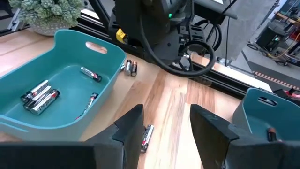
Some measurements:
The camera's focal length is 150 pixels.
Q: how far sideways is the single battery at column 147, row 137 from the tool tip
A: Best guess: 1.8 centimetres to the left.
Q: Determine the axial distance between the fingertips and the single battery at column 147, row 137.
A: I'd say 11.1 centimetres.
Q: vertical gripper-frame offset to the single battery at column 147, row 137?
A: 11.3 centimetres down in the tool frame.
